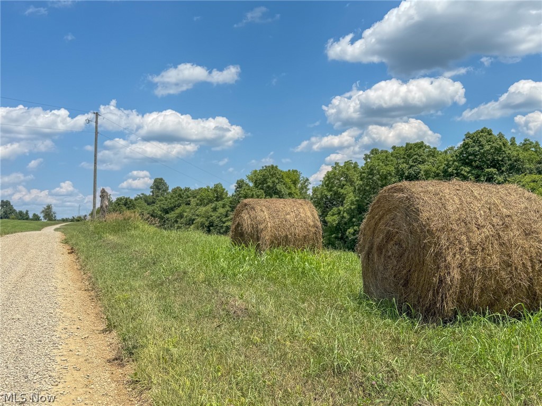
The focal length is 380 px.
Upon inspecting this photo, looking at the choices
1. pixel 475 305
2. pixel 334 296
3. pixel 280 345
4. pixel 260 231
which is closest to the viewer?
pixel 280 345

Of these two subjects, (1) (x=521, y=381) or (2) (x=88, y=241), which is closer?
(1) (x=521, y=381)

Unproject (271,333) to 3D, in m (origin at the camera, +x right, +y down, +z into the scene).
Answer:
(0.01, 1.67, 4.86)

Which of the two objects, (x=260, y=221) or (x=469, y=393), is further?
(x=260, y=221)

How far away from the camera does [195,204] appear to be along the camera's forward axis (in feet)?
170

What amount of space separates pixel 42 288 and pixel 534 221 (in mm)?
9641

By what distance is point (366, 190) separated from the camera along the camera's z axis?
22156 mm

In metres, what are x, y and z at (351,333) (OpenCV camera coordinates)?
(0.98, 1.60, 4.64)

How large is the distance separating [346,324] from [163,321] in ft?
8.58

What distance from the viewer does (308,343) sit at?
4449mm

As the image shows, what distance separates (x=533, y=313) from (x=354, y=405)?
3961 mm

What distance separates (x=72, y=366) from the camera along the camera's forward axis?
4.70m

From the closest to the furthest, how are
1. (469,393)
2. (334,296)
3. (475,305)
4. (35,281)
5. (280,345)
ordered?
(469,393) → (280,345) → (475,305) → (334,296) → (35,281)

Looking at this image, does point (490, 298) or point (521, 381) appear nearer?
point (521, 381)

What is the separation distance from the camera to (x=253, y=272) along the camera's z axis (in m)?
8.41

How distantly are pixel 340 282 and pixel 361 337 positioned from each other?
310 cm

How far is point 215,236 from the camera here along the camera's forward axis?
18.2 m

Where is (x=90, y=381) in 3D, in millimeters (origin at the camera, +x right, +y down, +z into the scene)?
(-2072, 2054, 4367)

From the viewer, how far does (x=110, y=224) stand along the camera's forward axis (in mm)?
19594

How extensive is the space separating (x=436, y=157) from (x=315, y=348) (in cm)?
1909

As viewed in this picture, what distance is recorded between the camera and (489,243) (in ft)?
17.7

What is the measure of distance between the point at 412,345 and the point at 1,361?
193 inches

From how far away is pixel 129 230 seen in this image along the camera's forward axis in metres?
18.8
